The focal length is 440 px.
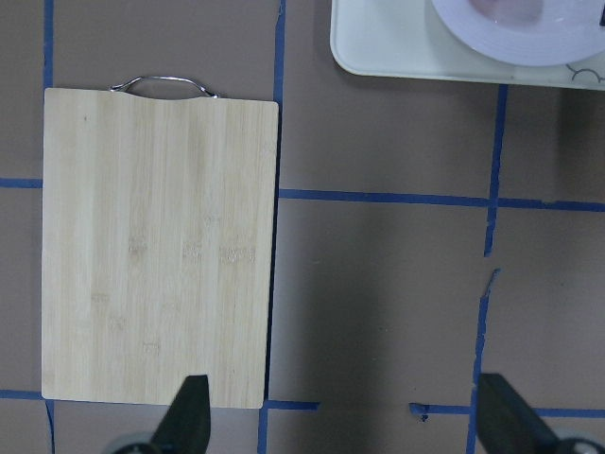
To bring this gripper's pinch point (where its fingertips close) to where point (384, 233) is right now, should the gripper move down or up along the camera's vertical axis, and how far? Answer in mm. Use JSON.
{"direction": "up", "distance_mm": 53}

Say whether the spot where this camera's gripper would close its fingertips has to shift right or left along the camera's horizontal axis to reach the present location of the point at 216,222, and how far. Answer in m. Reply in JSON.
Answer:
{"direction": "left", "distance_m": 0.105}

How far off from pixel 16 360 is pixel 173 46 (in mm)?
383

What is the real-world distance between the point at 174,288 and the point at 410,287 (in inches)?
10.06

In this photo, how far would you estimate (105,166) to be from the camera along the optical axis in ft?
1.479

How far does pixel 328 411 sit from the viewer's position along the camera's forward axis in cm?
49.7

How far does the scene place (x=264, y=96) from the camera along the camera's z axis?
46.3cm

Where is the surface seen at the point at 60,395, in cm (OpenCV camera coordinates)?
(-26.6, 18.1, 47.4)

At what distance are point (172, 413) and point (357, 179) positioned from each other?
378mm

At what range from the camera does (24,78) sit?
455 millimetres

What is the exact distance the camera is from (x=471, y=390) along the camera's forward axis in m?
0.497

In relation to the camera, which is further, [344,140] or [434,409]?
[434,409]

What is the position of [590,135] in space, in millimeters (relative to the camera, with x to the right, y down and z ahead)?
(308, -101, 472)

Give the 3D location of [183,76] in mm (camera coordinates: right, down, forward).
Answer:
(-127, -160, 459)

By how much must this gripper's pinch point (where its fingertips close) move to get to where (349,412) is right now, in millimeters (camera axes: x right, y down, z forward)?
(38, 151, 337)

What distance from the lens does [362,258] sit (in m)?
0.480

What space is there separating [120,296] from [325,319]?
0.726 ft

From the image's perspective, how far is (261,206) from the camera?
460 millimetres

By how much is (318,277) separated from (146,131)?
23.6 cm

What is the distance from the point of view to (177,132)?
0.449 meters

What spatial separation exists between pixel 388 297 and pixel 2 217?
426 millimetres

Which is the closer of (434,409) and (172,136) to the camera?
(172,136)

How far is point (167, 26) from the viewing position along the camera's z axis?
1.489 feet

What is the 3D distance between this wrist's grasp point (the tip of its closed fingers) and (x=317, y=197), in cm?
32.7
